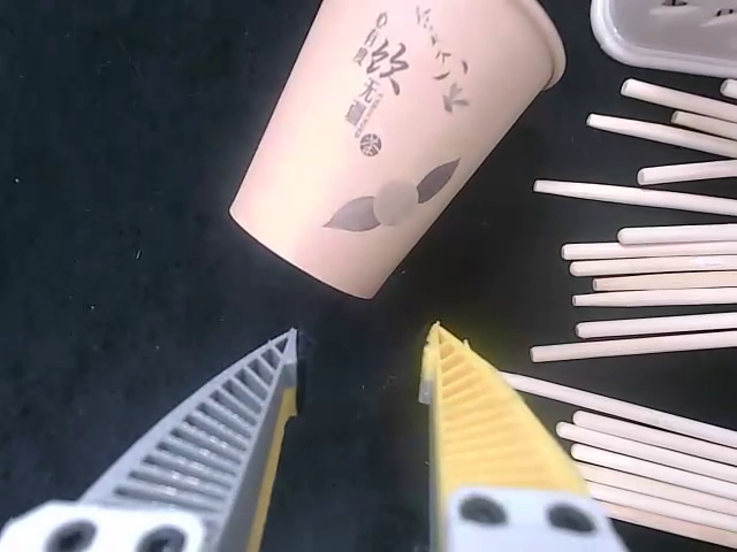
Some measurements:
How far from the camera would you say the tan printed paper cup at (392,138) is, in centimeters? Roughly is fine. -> 13
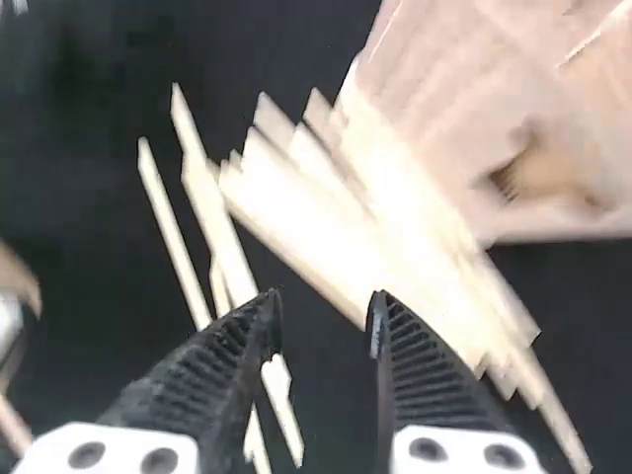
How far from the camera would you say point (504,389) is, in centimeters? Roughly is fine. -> 28
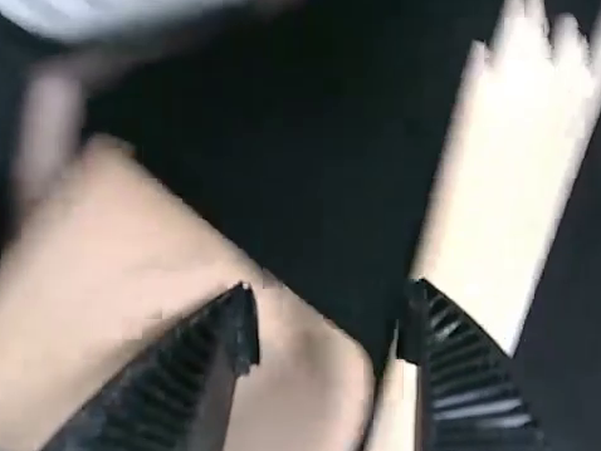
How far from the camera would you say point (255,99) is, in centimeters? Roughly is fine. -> 16
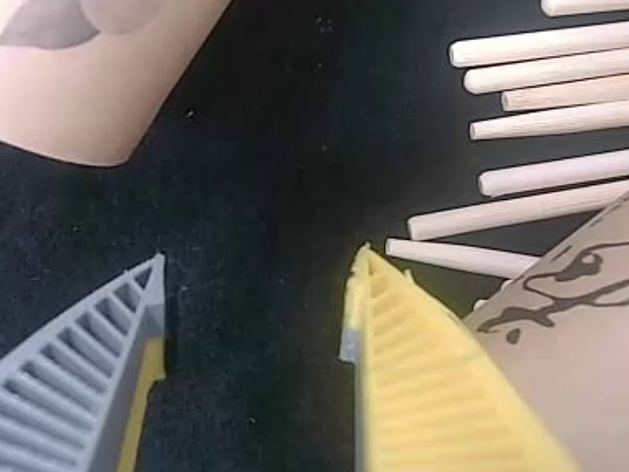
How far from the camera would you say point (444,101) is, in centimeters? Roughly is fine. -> 17
